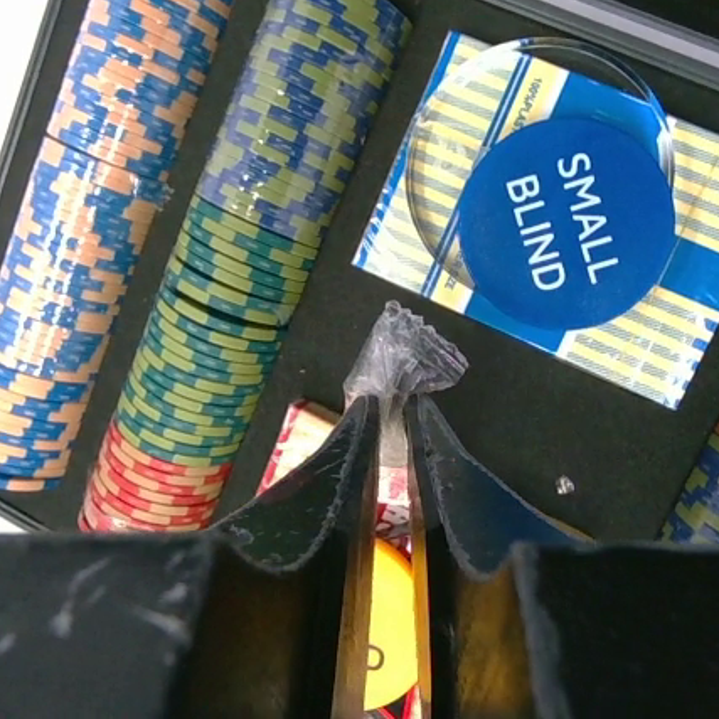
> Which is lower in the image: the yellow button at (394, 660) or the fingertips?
The yellow button at (394, 660).
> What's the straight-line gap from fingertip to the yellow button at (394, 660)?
About 2.7 in.
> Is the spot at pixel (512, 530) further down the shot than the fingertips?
Yes.
